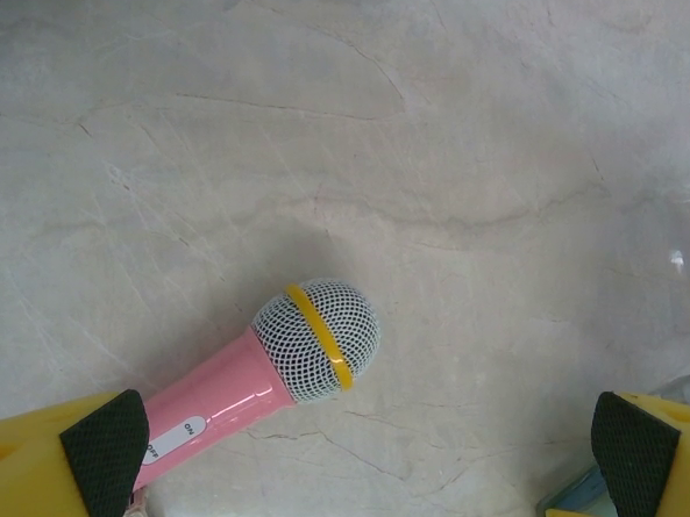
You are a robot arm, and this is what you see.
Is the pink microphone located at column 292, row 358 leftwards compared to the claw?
yes
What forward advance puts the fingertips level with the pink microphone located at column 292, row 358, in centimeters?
around 7.2 centimeters
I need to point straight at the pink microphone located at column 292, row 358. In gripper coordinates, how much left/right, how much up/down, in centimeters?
left by 2.9 centimeters / down by 4.6 centimeters
